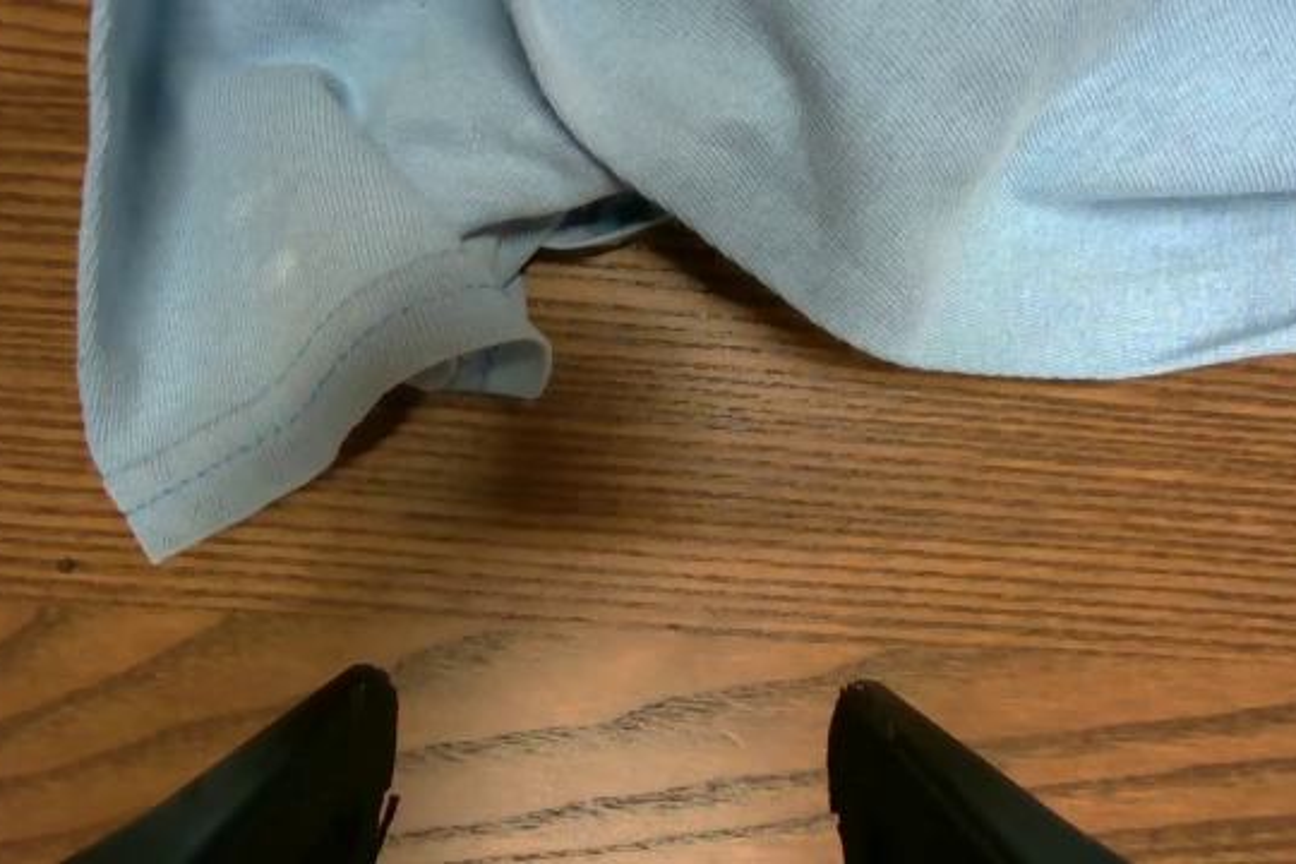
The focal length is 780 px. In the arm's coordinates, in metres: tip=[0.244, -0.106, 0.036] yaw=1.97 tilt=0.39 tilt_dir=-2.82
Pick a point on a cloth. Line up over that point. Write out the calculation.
Cloth: pixel (1045, 188)
Where the gripper would land: (606, 602)
Gap right in the picture: about 0.072 m
Gap up in the picture: about 0.073 m
Picture right, in the arm's axes = (cos(yaw), sin(yaw)) = (cos(1.97), sin(1.97)) = (-0.389, 0.921)
Picture up, in the arm's axes = (-sin(yaw), cos(yaw)) = (-0.921, -0.389)
Move = gap right * picture right + gap up * picture up = 0.072 * (-0.389, 0.921) + 0.073 * (-0.921, -0.389) = (-0.095, 0.038) m
Goal = tip + move = (0.244, -0.106) + (-0.095, 0.038) = (0.149, -0.068) m
Distance to move = sqrt((-0.095)^2 + 0.038^2) = 0.102 m
Already lined up (within 0.02 m)? 0.102 >= 0.02, so no
